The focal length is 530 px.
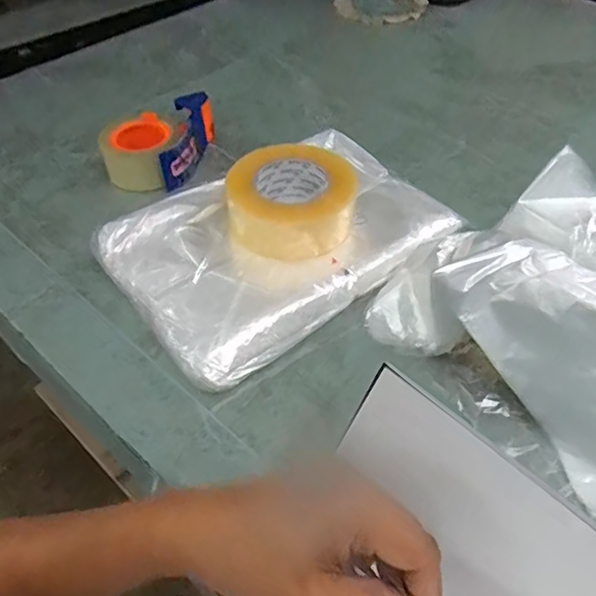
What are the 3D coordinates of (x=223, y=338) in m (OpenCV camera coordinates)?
(-0.067, 0.036, 0.469)

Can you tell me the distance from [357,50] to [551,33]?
0.375 m

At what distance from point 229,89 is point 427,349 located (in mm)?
613

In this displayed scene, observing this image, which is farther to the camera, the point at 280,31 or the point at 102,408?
the point at 280,31

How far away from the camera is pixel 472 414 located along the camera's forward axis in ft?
1.484

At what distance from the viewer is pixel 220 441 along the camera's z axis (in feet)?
1.448

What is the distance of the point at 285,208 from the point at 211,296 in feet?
0.393

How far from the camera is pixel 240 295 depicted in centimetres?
49.8

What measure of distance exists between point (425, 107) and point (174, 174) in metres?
0.418

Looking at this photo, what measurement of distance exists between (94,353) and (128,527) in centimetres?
32.9

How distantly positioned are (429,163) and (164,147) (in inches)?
13.93

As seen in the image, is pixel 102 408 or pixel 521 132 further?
pixel 521 132

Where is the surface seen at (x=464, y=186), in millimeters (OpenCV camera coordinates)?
(218, -146, 689)

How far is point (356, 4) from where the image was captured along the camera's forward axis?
3.643 ft

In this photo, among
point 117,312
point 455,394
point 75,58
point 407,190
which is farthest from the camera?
point 75,58

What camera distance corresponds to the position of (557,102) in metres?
0.819

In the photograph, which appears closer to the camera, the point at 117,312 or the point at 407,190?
the point at 117,312

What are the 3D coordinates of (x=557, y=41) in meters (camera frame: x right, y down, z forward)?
(0.483, -0.478, 0.981)

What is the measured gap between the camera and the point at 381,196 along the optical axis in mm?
609

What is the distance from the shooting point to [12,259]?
2.114 ft

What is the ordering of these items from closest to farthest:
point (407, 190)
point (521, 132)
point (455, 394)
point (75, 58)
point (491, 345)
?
point (491, 345)
point (455, 394)
point (407, 190)
point (521, 132)
point (75, 58)

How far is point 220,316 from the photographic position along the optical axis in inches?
18.70

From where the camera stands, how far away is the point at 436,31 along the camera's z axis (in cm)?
102.9
